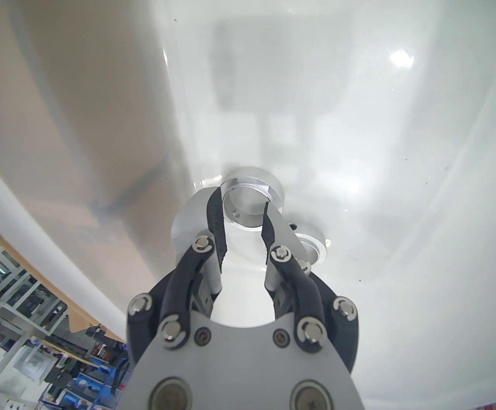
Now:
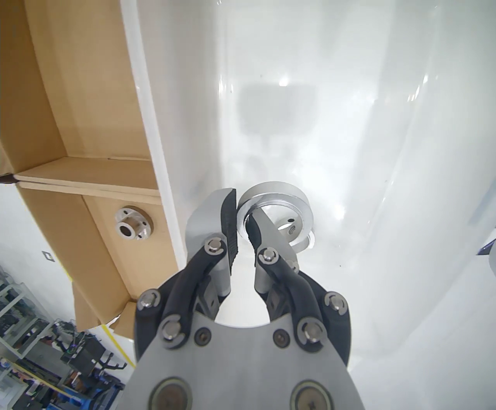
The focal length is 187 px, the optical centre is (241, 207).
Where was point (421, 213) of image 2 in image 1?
out of view
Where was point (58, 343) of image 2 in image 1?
hidden
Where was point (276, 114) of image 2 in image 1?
[259, 53]
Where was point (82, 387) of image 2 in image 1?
[109, 356]
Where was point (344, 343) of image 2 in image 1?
on the gripper
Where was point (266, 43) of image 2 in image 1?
out of view
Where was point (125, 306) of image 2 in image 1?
hidden
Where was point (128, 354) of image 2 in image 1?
hidden
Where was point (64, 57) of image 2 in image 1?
out of view
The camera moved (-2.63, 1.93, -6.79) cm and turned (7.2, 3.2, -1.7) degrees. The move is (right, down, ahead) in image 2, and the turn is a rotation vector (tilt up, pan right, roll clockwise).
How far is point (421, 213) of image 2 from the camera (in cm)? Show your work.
In image 1: out of view, so can't triangulate
Estimated depth ≈ 16.2 cm
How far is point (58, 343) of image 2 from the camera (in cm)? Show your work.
In image 1: hidden, so can't triangulate
Estimated depth ≈ 295.1 cm
